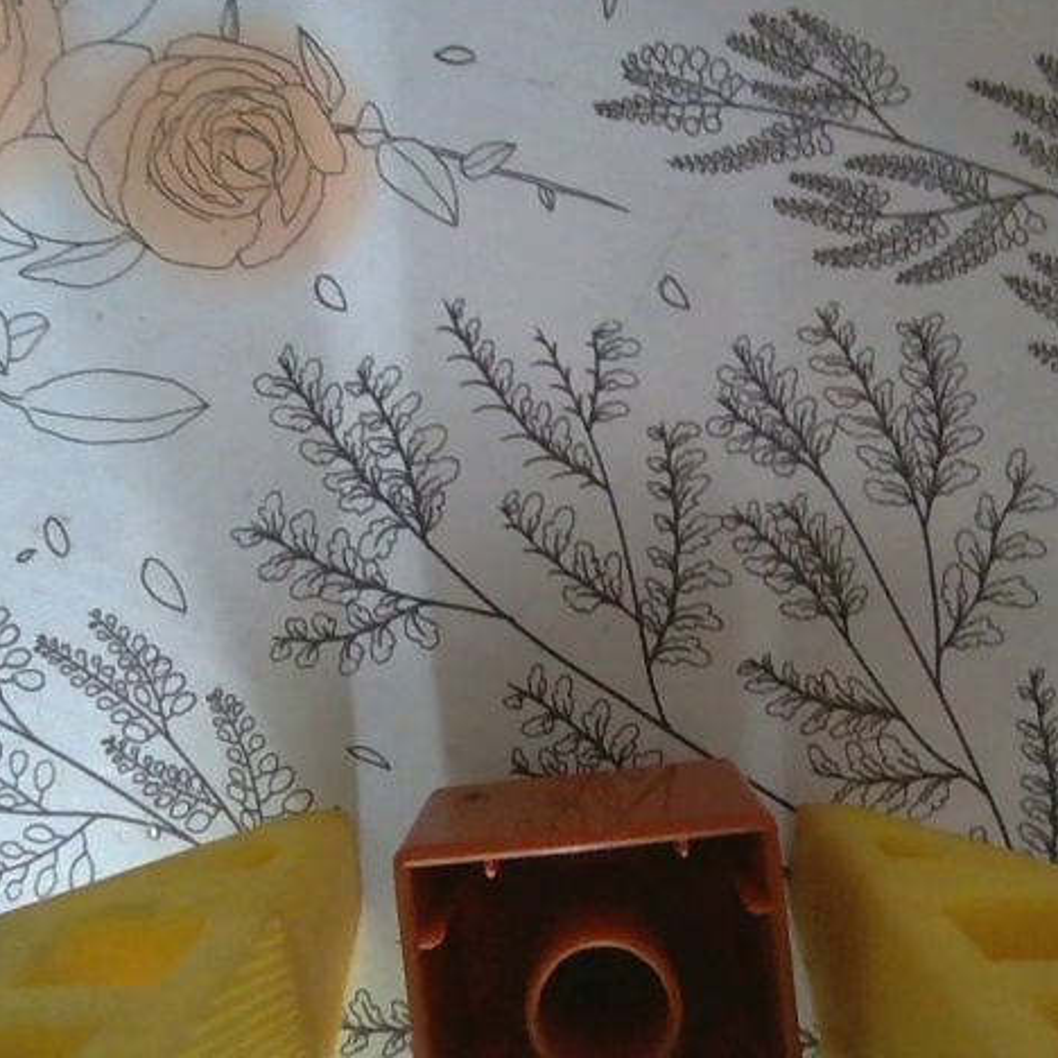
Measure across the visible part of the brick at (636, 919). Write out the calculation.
Physical span ≈ 3.2 cm
Opposite edges: (400, 942), (785, 905)
Apparent span = √((785 − 400)² + (942 − 905)²) = 387 px
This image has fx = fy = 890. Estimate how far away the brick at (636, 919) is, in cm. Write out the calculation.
Depth = focal length × physical span / apparent span = 890 × 3.2 / 387 = 7.4 cm
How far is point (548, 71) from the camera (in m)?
0.10
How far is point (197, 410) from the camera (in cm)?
9.7
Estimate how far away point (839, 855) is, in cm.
7.8
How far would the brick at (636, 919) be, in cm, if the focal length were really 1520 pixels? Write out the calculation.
Depth = focal length × physical span / apparent span = 1520 × 3.2 / 387 = 12.6 cm
